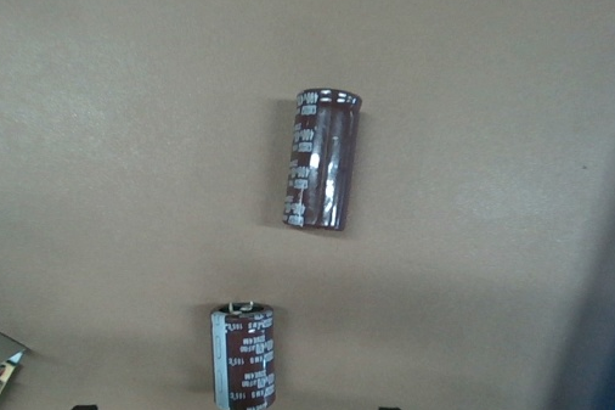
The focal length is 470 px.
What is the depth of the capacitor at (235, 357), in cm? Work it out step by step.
Physical size ≈ 2.8 cm
Endpoints: (213, 359), (273, 356)
Apparent size = √((273 - 213)² + (359 - 356)²) = 60 px
Depth = focal length × physical size / apparent size = 470 × 2.8 / 60 = 21.9 cm
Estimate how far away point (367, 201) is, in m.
0.239
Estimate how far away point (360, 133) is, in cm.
23.5
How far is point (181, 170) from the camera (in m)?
0.233
